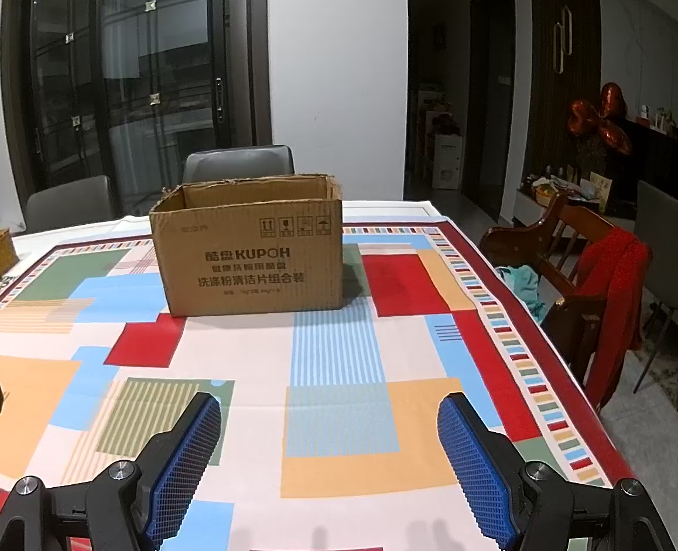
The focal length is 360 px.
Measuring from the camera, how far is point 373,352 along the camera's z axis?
1.325ft

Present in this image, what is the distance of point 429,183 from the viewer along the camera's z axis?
3.63 metres

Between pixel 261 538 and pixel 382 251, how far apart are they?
50.4 cm

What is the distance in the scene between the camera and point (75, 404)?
0.31 meters

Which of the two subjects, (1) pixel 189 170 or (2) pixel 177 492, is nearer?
(2) pixel 177 492

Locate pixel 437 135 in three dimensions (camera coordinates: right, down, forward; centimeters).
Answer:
(100.5, -143.3, 340.1)

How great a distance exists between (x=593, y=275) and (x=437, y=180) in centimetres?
318.0

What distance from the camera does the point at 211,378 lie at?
0.36 m

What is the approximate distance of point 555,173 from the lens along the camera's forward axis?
2.29m

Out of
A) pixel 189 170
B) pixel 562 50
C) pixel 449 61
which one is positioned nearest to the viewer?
pixel 189 170

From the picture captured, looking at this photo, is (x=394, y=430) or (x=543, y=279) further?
(x=543, y=279)

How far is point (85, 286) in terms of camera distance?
53.8 centimetres

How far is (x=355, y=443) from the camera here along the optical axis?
11.61 inches

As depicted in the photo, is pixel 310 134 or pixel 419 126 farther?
pixel 419 126

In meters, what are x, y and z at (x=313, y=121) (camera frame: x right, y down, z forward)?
(-0.107, -0.671, 1.470)

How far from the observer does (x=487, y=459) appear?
7.7cm

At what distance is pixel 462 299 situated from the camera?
1.623 ft

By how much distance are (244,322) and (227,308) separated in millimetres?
29

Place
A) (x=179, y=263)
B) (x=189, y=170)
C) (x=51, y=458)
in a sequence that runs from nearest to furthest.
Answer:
(x=51, y=458)
(x=179, y=263)
(x=189, y=170)

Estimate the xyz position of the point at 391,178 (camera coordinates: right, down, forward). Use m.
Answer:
(0.242, -0.447, 1.619)

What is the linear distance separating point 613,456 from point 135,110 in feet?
6.67

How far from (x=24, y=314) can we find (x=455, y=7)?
4.16 m

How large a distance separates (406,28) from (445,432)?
5.385 feet
